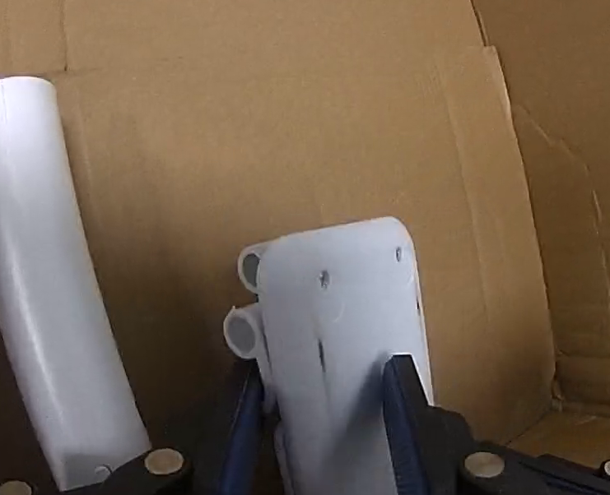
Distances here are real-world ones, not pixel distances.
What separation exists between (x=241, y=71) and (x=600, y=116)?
12.9 centimetres

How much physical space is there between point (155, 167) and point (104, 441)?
0.239 ft

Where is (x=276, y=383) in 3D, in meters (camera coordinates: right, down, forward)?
(-0.006, 0.030, 0.108)

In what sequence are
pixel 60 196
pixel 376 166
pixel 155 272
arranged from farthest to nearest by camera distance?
pixel 376 166 → pixel 155 272 → pixel 60 196

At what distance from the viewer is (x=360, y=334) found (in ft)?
0.377

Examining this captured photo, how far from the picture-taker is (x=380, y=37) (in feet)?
0.555

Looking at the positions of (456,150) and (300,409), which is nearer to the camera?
(300,409)

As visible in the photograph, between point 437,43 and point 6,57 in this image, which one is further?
point 437,43

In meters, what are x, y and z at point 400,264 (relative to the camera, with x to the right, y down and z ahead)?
(0.024, 0.004, 0.124)

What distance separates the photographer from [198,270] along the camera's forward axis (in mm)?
137

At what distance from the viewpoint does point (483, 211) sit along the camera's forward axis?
18.5cm

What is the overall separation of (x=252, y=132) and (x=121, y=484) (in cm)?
10.4

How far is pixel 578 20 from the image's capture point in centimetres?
15.6

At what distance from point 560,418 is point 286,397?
0.151 metres

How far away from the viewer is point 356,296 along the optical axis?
0.115 m

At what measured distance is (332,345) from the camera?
0.360 feet

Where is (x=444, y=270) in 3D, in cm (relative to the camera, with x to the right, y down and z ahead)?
(4.9, 0.8, 17.4)

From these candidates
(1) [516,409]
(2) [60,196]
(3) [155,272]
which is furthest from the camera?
(1) [516,409]

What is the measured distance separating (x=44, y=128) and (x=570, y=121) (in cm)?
17.7

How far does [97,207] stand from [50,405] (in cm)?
5.4

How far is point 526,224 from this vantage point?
0.194 meters

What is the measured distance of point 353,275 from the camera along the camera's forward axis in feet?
0.377
